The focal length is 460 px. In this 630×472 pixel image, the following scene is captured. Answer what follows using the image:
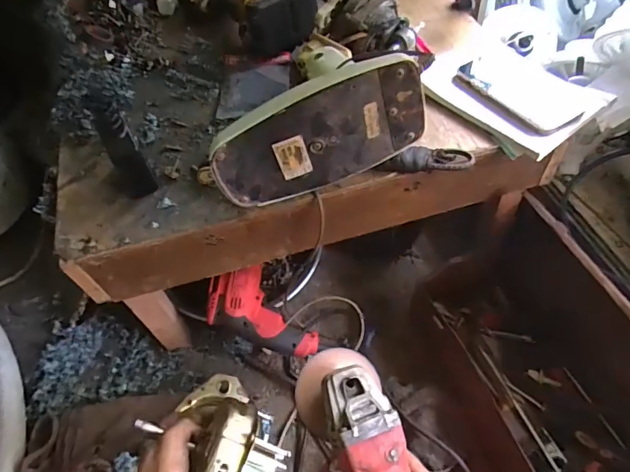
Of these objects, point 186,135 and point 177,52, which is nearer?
point 186,135

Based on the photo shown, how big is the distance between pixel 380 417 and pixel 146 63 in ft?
1.979

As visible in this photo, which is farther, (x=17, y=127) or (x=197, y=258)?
(x=17, y=127)

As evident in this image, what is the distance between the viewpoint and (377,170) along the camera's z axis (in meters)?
0.550

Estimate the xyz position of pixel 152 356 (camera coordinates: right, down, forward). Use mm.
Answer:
(-272, 202, 778)

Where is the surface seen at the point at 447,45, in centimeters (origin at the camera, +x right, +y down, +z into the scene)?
(19.8, -28.4, 69.4)

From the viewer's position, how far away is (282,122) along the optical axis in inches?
18.33

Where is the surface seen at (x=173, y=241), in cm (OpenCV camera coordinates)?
(-16.8, 0.7, 55.1)

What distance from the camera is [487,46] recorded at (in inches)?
28.26

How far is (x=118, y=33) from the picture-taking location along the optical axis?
2.421 feet

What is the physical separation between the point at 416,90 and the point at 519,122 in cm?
16.5

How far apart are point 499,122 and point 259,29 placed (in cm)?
36.6

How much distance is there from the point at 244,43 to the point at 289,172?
0.971 ft

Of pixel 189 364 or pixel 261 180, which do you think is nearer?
pixel 261 180

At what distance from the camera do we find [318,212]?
55.9 cm

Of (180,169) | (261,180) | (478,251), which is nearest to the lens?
(261,180)

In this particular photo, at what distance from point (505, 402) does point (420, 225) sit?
0.373m

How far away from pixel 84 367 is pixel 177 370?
15.2cm

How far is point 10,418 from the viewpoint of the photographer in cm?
71.0

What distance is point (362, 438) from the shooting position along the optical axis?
436 millimetres

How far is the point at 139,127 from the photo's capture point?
0.634 m

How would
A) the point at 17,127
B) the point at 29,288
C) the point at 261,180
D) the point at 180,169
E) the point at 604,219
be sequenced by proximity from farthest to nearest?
the point at 17,127
the point at 29,288
the point at 604,219
the point at 180,169
the point at 261,180

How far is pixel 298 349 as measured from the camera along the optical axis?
68.1cm
